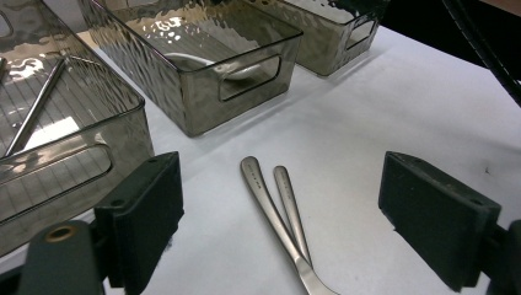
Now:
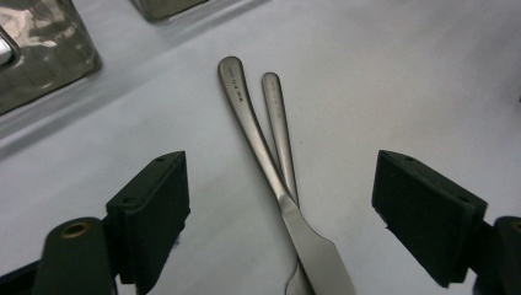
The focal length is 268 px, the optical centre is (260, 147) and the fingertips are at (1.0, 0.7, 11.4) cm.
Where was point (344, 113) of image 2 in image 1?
[341, 192]
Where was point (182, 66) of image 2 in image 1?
[214, 166]
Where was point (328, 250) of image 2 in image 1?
out of view
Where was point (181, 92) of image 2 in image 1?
[213, 185]
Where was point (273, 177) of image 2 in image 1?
[289, 244]
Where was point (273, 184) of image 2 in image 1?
[289, 249]
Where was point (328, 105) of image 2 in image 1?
[327, 186]
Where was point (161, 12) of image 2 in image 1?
[198, 130]
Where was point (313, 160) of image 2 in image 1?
[321, 230]
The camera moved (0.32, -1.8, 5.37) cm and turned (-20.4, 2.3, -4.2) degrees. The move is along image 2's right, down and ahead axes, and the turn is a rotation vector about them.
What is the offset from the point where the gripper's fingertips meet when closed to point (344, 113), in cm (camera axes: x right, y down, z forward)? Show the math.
Same point in image 1: (341, 192)
Lens distortion: small
Corrected for the turn = (341, 192) rotated by (20.4, -2.3, 4.2) degrees = (329, 101)
Disparity in x = 329 − 344 = -15 px
Pixels from centre = 329 − 260 = 69 px
Depth = (focal length × move right − pixels from centre × move ahead) / disparity = (268 × 0.32 − 69 × 5.37) / (-15) = (85.76 − 370.53) / (-15) = -284.77 / (-15) = 19.0 cm
Right of the camera = (x − centre x) × depth / focal length = (344 − 260) × 19.0 / 268 = 6.0 cm
Down from the camera = (y − centre y) × depth / focal length = (113 − 147) × 19.0 / 268 = -2.4 cm
Offset = (right, down, depth) − fingertips = (6.0, -2.4, 19.0) − (1.0, 0.7, 11.4) = (5.0, -3.1, 7.6) cm
Between the fingers? no
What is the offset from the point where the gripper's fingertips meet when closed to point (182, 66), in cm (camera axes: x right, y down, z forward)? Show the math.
Same point in image 1: (214, 166)
Lens distortion: small
Corrected for the turn = (214, 166) rotated by (20.4, -2.3, 4.2) degrees = (203, 64)
Disparity in x = 203 − 182 = 21 px
Pixels from centre = 203 − 260 = -57 px
Depth = (focal length × move right − pixels from centre × move ahead) / disparity = (268 × 0.32 − (-57) × 5.37) / 21 = (85.76 − (-306.09)) / 21 = 391.85 / 21 = 18.7 cm
Right of the camera = (x − centre x) × depth / focal length = (182 − 260) × 18.7 / 268 = -5.4 cm
Down from the camera = (y − centre y) × depth / focal length = (66 − 147) × 18.7 / 268 = -5.7 cm
Offset = (right, down, depth) − fingertips = (-5.4, -5.7, 18.7) − (1.0, 0.7, 11.4) = (-6.4, -6.4, 7.3) cm
Between the fingers? no
